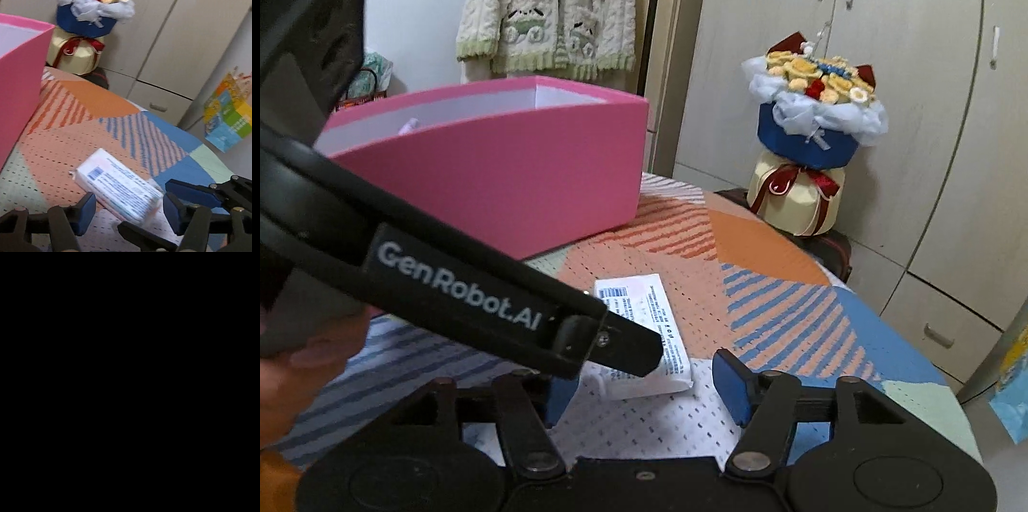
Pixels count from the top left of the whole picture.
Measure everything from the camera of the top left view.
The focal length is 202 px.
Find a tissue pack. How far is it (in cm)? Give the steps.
Pixel: (117, 188)
Opposite edges: (82, 163), (153, 215)
Size in the image = sqrt((153 - 82)**2 + (215 - 163)**2) = 88 px
True size ~ 8.0 cm
Depth = focal length * true size / size in the image = 202 * 8.0 / 88 = 18.4 cm
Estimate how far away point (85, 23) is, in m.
0.477
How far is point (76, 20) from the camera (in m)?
0.467
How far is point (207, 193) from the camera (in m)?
0.165
